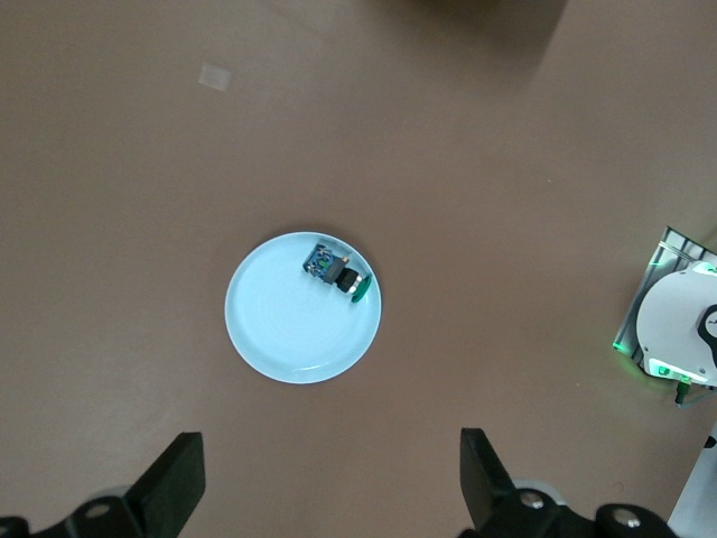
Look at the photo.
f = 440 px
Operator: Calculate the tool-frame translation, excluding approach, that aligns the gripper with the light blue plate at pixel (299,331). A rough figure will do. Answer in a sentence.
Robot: The gripper should go 0.07 m to the left and 0.04 m down.
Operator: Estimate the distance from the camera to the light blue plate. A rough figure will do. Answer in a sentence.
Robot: It's about 0.53 m away.
